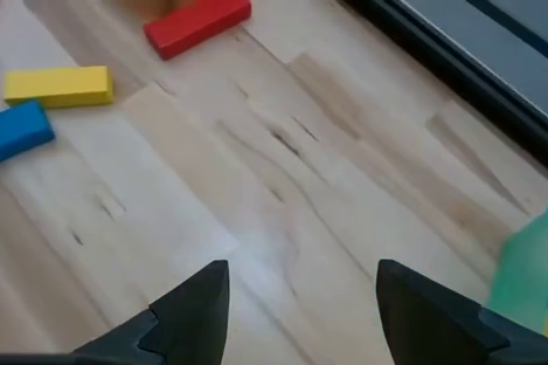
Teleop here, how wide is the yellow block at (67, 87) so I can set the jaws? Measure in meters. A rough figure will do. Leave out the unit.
0.03
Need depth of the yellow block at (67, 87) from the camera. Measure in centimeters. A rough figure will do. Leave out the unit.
28
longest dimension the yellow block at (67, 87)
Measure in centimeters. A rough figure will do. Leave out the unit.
8
